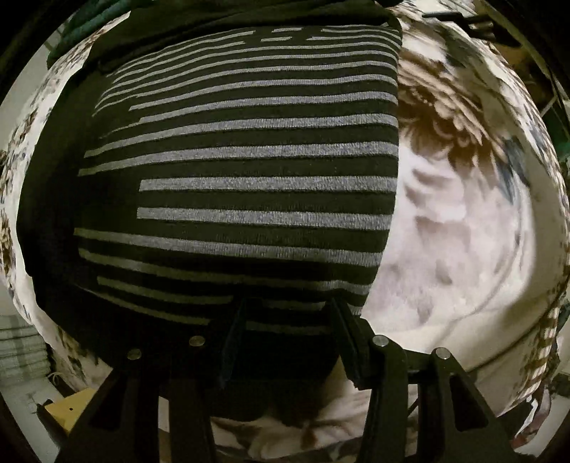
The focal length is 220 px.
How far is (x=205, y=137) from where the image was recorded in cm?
10.6

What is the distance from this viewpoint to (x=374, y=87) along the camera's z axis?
9.2 cm

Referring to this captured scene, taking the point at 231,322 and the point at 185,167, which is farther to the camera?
the point at 185,167

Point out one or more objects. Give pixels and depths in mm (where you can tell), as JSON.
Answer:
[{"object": "yellow box", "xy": [67, 409]}, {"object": "white floral bedspread", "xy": [463, 232], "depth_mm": 100}]

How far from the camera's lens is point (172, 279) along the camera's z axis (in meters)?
0.106

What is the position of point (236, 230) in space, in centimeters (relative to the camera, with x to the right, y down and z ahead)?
(-2.4, -0.5, 10.1)

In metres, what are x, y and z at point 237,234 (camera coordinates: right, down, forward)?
(-0.023, -0.003, 0.101)

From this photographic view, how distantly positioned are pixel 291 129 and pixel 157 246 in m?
0.095

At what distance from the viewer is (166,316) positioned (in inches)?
4.25

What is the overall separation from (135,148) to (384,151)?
0.151 metres

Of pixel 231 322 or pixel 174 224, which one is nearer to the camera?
pixel 231 322

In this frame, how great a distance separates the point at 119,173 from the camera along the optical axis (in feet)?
0.357

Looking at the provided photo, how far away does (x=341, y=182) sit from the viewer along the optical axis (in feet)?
0.315

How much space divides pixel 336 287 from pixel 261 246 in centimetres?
4.0

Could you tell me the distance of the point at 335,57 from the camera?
0.102 m

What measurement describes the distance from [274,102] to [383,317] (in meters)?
0.129

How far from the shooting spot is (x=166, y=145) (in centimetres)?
10.8

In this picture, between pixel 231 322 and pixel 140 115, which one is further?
pixel 140 115
